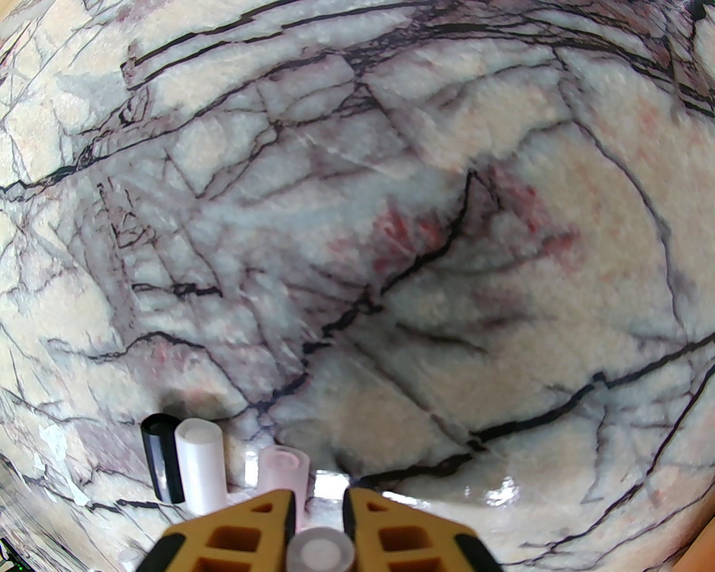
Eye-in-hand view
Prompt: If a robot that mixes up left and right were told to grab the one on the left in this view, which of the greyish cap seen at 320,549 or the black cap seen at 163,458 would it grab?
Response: the greyish cap

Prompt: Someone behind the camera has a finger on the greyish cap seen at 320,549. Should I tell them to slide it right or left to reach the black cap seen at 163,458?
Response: left

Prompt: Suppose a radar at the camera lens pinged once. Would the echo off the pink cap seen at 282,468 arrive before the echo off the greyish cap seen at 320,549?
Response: no

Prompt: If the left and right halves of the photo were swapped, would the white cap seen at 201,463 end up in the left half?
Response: no

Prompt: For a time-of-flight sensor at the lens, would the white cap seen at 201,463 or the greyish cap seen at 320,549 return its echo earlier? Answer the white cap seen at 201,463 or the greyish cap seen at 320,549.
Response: the greyish cap

